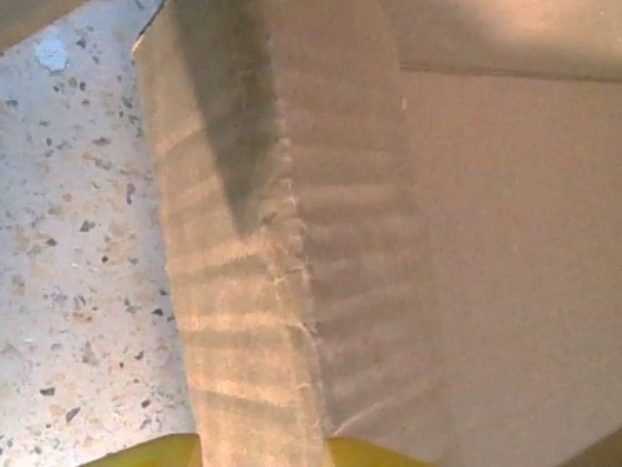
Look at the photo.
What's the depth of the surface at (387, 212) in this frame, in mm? 128
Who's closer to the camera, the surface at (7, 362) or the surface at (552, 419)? surface at (7, 362)
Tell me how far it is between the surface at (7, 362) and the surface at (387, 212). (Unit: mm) 85
